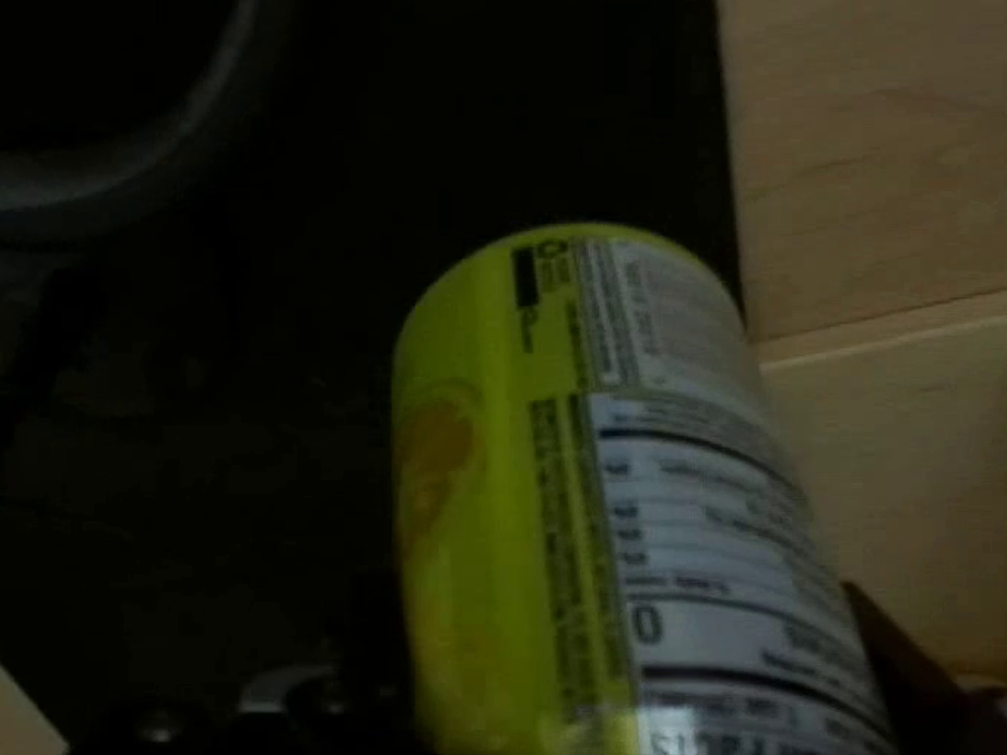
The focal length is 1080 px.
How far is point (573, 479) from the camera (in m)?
0.132
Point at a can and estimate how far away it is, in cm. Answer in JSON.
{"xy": [647, 680], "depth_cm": 11.3}
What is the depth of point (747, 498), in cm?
13.4
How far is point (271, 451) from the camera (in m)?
0.479
